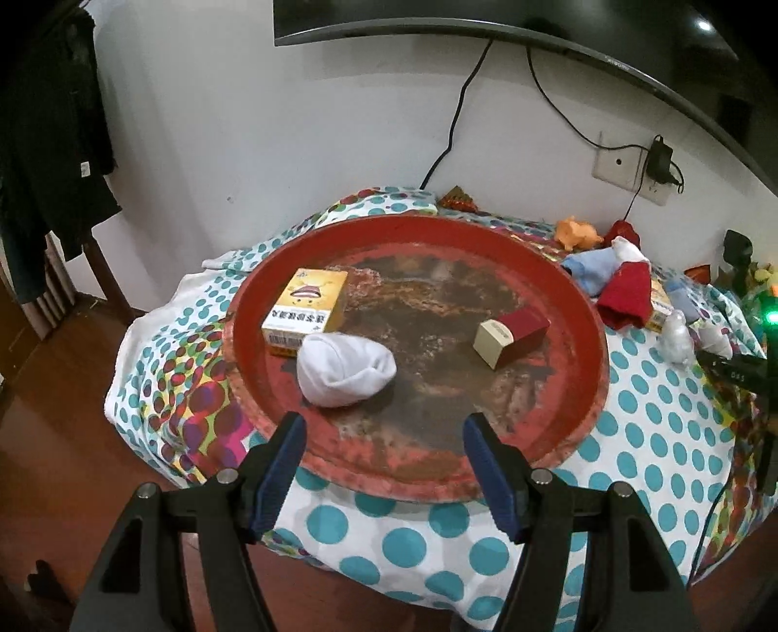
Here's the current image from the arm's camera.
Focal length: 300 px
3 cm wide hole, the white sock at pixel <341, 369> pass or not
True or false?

False.

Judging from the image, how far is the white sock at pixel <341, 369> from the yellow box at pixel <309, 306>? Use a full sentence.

distance from the white sock at pixel <341, 369> to the yellow box at pixel <309, 306> is roughly 8.4 cm

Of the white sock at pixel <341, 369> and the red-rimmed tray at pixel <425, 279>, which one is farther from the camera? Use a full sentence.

Of the red-rimmed tray at pixel <425, 279> and the white sock at pixel <341, 369>, the more distant from the viewpoint is the red-rimmed tray.

